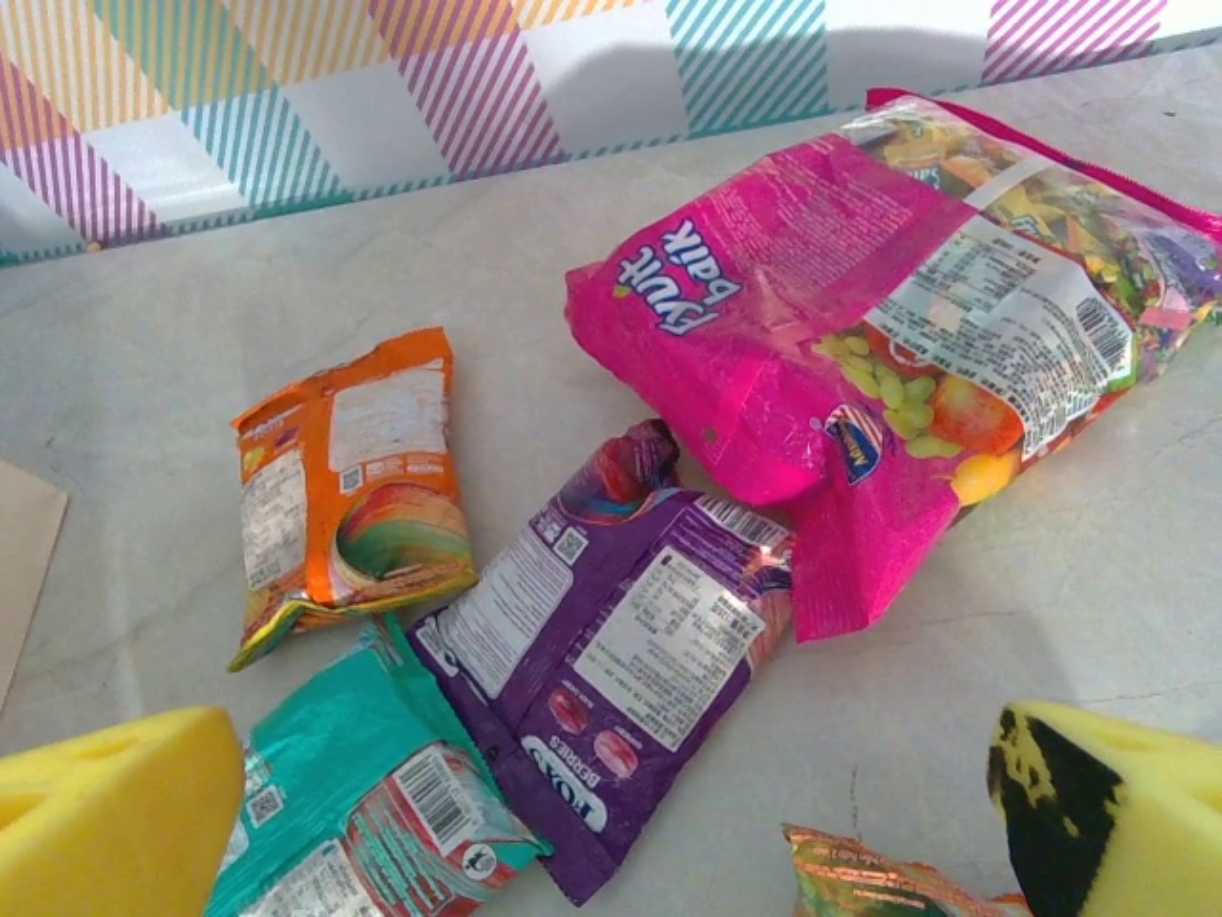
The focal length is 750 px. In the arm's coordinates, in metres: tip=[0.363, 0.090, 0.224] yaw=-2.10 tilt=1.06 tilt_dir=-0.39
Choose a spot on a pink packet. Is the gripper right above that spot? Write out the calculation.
Pink packet: at (898, 327)
Where the gripper would land: (760, 878)
Gap right in the image ≈ 0.081 m
Gap up in the image ≈ 0.188 m
Image right, in the arm's axes = (cos(yaw), sin(yaw)) = (cos(-2.10), sin(-2.10)) = (-0.505, -0.863)
Image up, in the arm's axes = (-sin(yaw), cos(yaw)) = (0.863, -0.505)
Move = gap right × image right + gap up × image up = 0.081 × (-0.505, -0.863) + 0.188 × (0.863, -0.505) = (0.121, -0.165) m
Goal = tip + move = (0.363, 0.090) + (0.121, -0.165) = (0.484, -0.075) m
Distance to move = √(0.121² + (-0.165)²) = 0.205 m
Lined up (within 0.02 m)? 0.205 ≥ 0.02, so no
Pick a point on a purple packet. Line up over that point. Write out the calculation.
Purple packet: at (623, 661)
Where the gripper would land: (760, 878)
Gap right in the image ≈ -0.040 m
Gap up in the image ≈ 0.070 m
Image right, in the arm's axes = (cos(yaw), sin(yaw)) = (cos(-2.10), sin(-2.10)) = (-0.505, -0.863)
Image up, in the arm's axes = (-sin(yaw), cos(yaw)) = (0.863, -0.505)
Move = gap right × image right + gap up × image up = -0.040 × (-0.505, -0.863) + 0.070 × (0.863, -0.505) = (0.081, -0.001) m
Goal = tip + move = (0.363, 0.090) + (0.081, -0.001) = (0.444, 0.089) m
Distance to move = √(0.081² + (-0.001)²) = 0.081 m
Lined up to begin with (within 0.02 m)? 0.081 ≥ 0.02, so no
